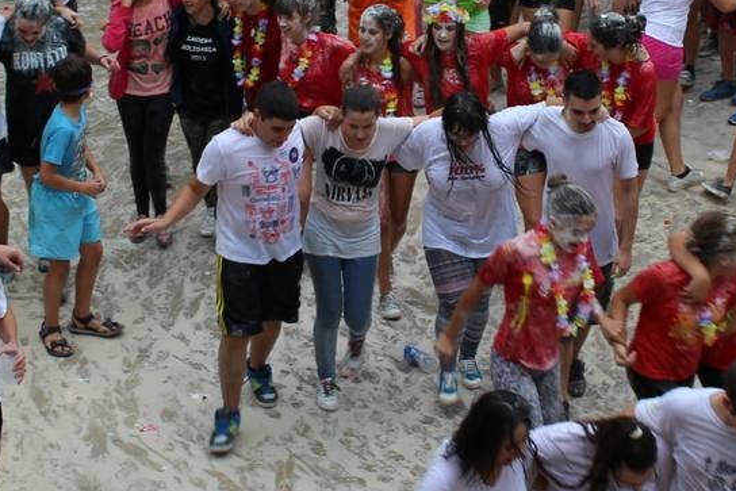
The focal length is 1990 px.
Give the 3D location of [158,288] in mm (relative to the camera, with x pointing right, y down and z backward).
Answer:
(-974, 201, -9308)

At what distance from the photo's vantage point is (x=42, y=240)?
8436mm

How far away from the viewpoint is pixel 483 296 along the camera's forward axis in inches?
288

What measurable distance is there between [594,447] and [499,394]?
1.10 ft

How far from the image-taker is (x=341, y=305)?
8.23 metres

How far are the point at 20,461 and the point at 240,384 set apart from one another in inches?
35.9

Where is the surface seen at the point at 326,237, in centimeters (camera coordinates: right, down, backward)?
(-17, -3, -800)

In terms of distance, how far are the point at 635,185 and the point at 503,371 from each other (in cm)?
157

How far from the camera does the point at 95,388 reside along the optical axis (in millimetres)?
8435

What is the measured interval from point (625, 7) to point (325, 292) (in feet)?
10.2

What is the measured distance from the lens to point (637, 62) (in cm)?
870

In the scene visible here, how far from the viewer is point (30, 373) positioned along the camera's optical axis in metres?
8.50

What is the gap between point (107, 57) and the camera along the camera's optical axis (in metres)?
9.43

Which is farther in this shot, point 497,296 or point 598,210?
point 497,296

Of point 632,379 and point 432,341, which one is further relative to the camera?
point 432,341

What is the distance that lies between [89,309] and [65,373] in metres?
0.40

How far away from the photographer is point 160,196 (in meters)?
9.70

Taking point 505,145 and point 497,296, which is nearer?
point 505,145

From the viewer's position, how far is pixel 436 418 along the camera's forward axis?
835 centimetres

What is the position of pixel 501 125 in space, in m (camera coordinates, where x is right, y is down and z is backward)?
(0.53, -0.48, -7.91)
